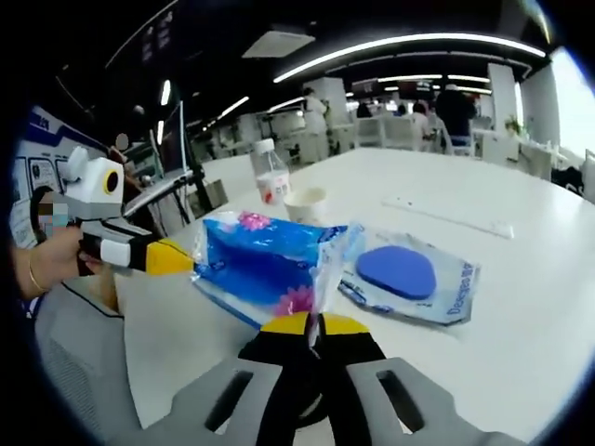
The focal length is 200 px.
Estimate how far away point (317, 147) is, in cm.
340.2
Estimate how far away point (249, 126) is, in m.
4.971
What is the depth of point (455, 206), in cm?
33.3
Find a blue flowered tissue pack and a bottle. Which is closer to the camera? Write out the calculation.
Blue flowered tissue pack: pixel (263, 267), depth ≈ 15.0 cm
Bottle: pixel (271, 172), depth ≈ 32.3 cm
Compare the depths: 15.0 < 32.3
Answer: blue flowered tissue pack
